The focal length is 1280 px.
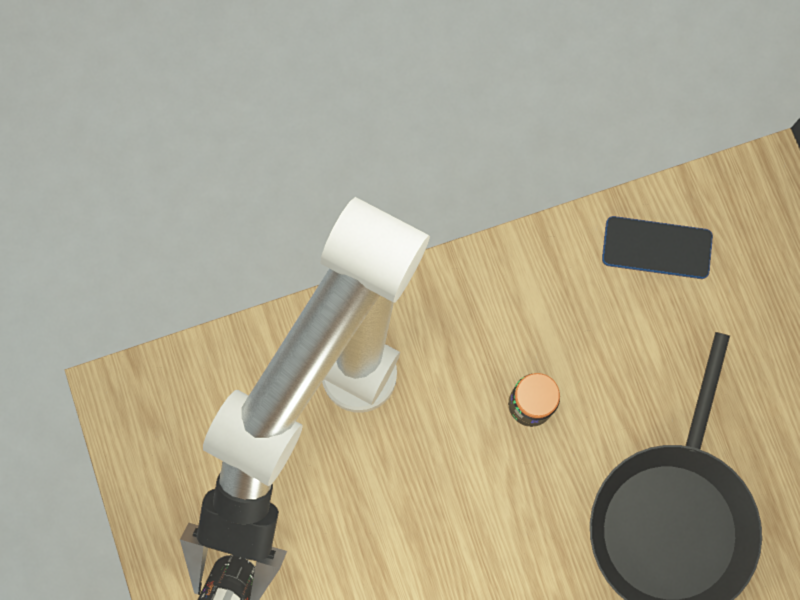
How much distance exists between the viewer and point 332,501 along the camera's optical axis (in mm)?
1829

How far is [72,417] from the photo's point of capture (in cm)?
265.9

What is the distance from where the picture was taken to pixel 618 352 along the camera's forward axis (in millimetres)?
1878

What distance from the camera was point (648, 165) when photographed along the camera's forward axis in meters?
2.784

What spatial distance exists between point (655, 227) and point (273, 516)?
73.0 cm

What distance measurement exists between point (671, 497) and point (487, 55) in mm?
1318

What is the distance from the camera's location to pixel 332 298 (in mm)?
1395

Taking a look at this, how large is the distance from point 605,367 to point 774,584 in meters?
0.384

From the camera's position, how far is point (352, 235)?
1.352 m

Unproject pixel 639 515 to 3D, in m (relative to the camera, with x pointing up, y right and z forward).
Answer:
(-0.306, 0.341, 1.822)

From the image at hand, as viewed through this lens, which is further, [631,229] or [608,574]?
[631,229]

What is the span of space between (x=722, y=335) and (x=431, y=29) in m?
1.290

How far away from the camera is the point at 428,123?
280.3cm

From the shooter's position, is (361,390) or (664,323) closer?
(361,390)

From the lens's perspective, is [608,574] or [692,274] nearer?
[608,574]

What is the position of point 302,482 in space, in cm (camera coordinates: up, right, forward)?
(-26.1, -14.0, 183.5)

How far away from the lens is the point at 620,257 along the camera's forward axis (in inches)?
74.84
